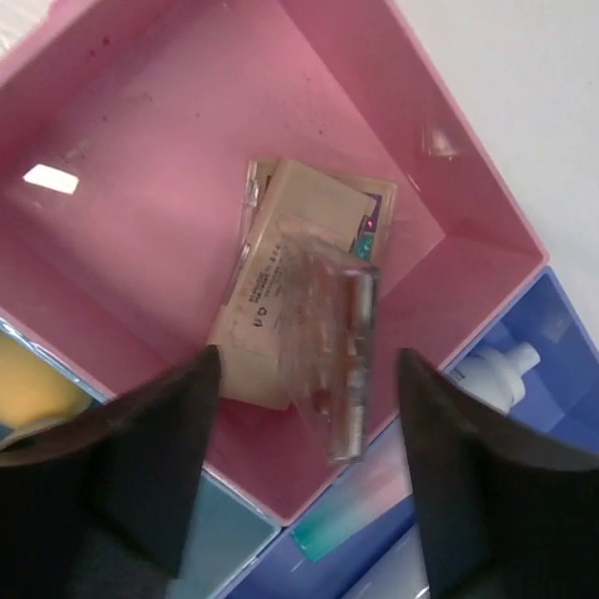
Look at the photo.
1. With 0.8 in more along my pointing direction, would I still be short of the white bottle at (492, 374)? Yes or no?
yes
